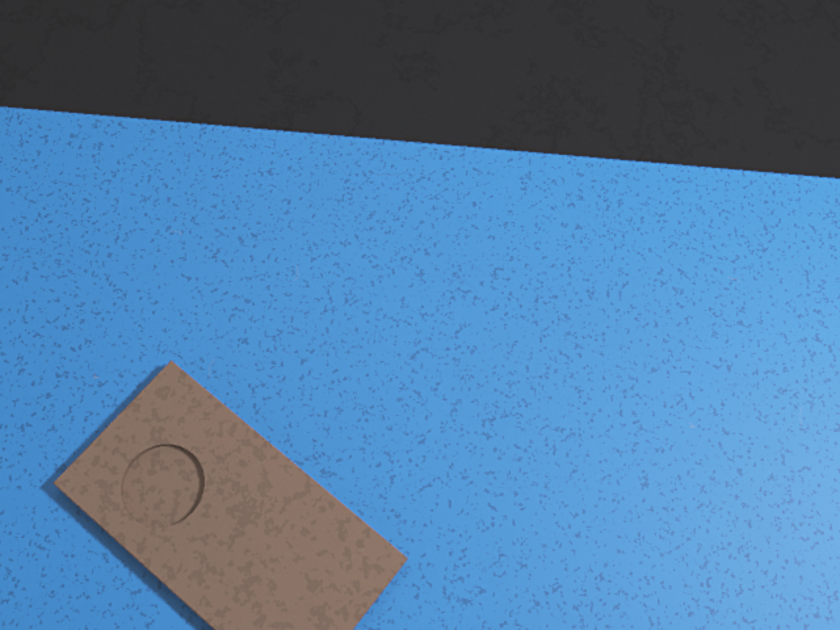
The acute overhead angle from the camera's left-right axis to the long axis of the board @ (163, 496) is 39 degrees.
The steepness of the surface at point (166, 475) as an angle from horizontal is 0 degrees.
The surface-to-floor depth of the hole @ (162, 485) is 3 mm.
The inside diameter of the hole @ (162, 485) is 34 mm.
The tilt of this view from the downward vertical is 21 degrees.
